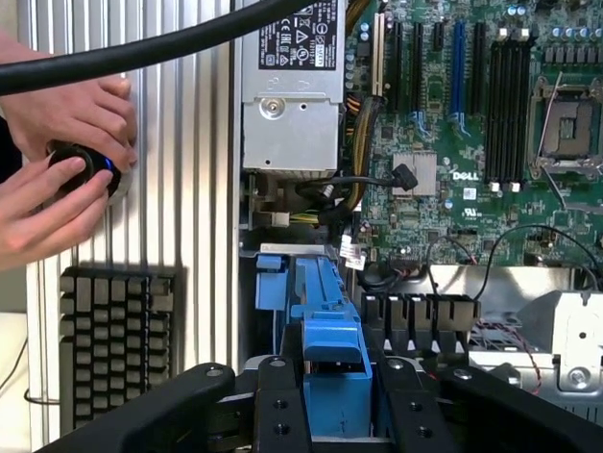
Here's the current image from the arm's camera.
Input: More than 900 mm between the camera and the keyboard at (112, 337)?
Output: Nope
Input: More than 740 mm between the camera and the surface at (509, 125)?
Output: Nope
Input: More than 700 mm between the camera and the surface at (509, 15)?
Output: Nope
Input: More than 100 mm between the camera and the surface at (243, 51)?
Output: Yep
